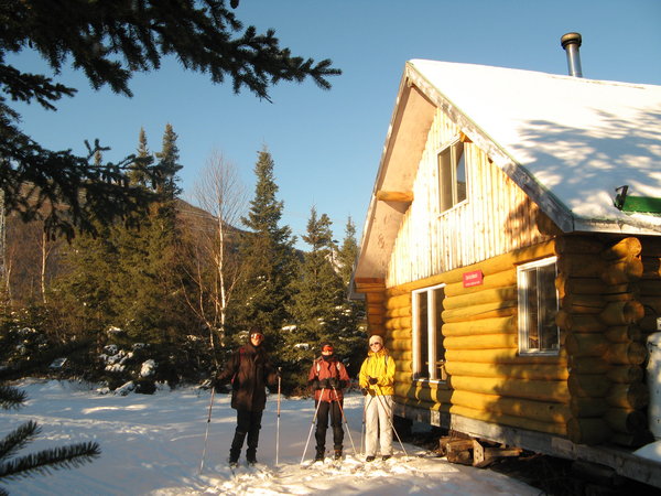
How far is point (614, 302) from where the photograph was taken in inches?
267

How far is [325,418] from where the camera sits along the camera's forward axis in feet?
32.1

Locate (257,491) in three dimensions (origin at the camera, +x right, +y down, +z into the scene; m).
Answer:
(-0.95, 3.14, 7.42)

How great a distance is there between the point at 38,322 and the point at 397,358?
772 inches

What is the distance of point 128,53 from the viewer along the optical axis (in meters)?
5.51

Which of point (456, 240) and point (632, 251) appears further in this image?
point (456, 240)

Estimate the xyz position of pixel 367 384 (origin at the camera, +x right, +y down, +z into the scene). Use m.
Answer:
(0.64, 2.36, 9.95)

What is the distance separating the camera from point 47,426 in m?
11.8

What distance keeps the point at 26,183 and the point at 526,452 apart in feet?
26.7

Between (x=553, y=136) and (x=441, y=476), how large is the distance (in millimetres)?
5115

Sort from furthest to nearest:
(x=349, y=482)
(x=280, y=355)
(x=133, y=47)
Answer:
(x=280, y=355) > (x=349, y=482) > (x=133, y=47)

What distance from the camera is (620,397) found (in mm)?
6512

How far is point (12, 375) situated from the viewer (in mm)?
2459

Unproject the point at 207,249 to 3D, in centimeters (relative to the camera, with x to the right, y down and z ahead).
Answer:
(-624, 8, 2917)

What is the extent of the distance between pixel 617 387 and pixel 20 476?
630cm

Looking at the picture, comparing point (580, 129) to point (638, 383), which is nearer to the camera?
point (638, 383)

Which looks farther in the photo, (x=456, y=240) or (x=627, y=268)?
(x=456, y=240)

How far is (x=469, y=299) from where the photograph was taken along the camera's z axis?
9.53 meters

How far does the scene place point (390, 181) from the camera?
12352mm

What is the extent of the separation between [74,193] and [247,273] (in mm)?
21113

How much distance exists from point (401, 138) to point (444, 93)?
7.36ft

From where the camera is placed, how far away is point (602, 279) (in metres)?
6.96

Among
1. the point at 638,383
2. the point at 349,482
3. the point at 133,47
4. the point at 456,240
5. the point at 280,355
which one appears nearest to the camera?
the point at 133,47
